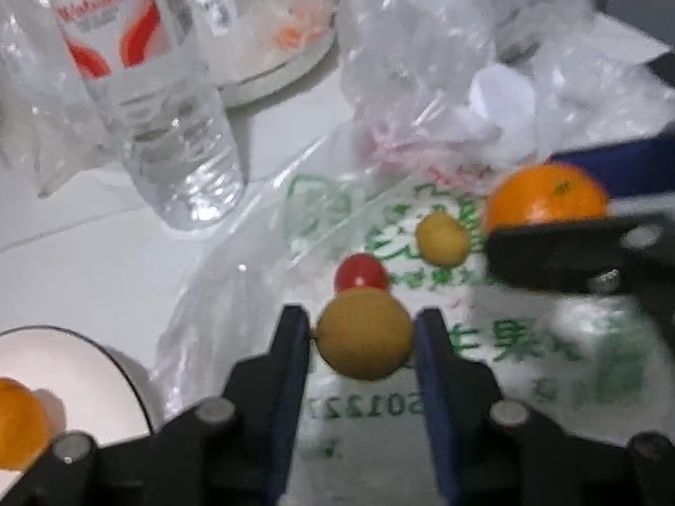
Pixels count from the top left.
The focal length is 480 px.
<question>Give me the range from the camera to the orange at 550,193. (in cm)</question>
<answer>about 13 cm</answer>
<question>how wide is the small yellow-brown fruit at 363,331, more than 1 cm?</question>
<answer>yes</answer>
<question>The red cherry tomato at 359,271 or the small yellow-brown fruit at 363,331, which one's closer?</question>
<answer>the small yellow-brown fruit</answer>
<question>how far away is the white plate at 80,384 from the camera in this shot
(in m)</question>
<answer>about 0.19 m</answer>
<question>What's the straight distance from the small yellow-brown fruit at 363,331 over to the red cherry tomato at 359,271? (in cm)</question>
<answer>about 10 cm</answer>
